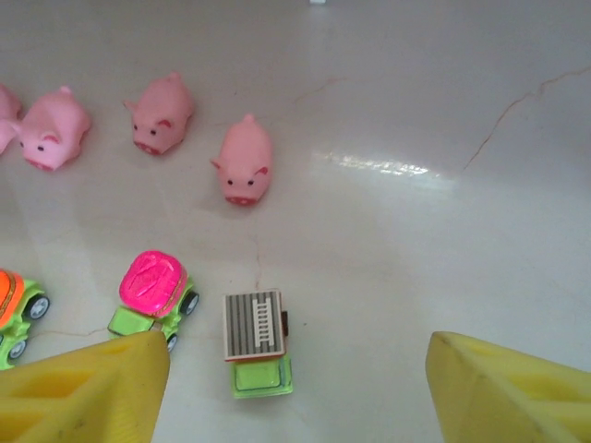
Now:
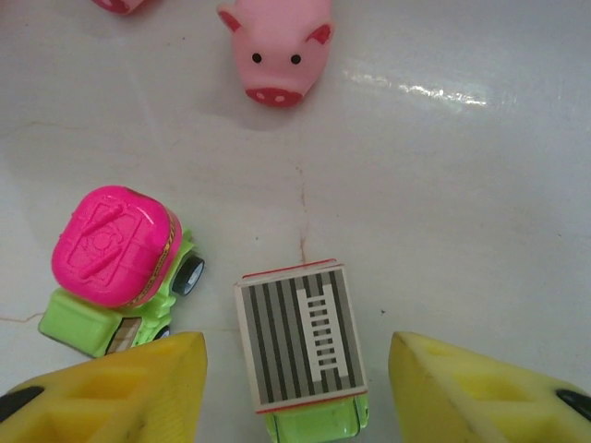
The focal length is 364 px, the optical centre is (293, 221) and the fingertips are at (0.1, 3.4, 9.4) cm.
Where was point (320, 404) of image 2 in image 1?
[258, 359]
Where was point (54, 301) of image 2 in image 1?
[119, 311]
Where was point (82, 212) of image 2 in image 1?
[136, 263]
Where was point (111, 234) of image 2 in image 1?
[151, 274]
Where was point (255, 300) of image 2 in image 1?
[231, 303]
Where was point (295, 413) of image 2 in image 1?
[245, 364]
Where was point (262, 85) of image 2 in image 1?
[233, 195]
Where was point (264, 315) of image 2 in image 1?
[235, 311]
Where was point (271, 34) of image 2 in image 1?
[237, 171]
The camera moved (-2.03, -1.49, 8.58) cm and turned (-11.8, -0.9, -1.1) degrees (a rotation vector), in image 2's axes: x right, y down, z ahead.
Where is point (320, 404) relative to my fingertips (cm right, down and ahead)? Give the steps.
Match in image 1: (258, 359)
Lens distortion: small
With the camera's turn undone = (258, 359) rotated by (11.8, 0.9, 1.1) degrees = (264, 278)
Shift in y = 278 - 404 = -126 px
Pixels from centre = 278 - 221 = 57 px
Depth = (focal length * move down - pixels from centre * move ahead) / shift = (364 * (-1.49) - 57 * 8.58) / (-126) = (-542.36 - 489.06) / (-126) = -1031.42 / (-126) = 8.2 cm
Right of the camera = (x - centre x) * depth / focal length = (320 - 293) * 8.2 / 364 = 0.6 cm
Down from the camera = (y - centre y) * depth / focal length = (404 - 221) * 8.2 / 364 = 4.1 cm
From the fingertips = (right, down, depth) - fingertips = (0.6, 4.1, 8.2) - (0.1, 3.4, 9.4) = (0.5, 0.7, -1.2) cm
Between the fingers? yes
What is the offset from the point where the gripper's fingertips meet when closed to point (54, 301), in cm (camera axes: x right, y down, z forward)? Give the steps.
Match in image 1: (119, 311)
Lens distortion: small
With the camera's turn undone = (119, 311) rotated by (11.8, 0.9, 1.1) degrees = (130, 231)
Shift in x = 130 - 54 = 76 px
Pixels from centre = 130 - 293 = -163 px
Depth = (focal length * move right - pixels from centre * move ahead) / shift = (364 * (-2.03) - (-163) * 8.58) / 76 = (-738.92 - (-1398.54)) / 76 = 659.62 / 76 = 8.7 cm
Right of the camera = (x - centre x) * depth / focal length = (54 - 293) * 8.7 / 364 = -5.7 cm
Down from the camera = (y - centre y) * depth / focal length = (301 - 221) * 8.7 / 364 = 1.9 cm
From the fingertips = (right, down, depth) - fingertips = (-5.7, 1.9, 8.7) - (0.1, 3.4, 9.4) = (-5.8, -1.5, -0.7) cm
Between the fingers? no
